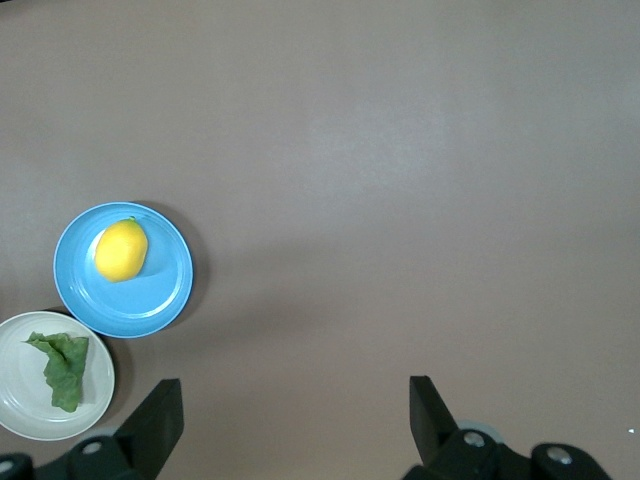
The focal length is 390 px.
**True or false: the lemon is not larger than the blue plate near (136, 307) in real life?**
true

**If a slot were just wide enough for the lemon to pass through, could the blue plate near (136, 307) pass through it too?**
no

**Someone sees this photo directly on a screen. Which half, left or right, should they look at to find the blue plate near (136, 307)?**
left

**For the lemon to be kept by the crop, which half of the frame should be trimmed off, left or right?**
right

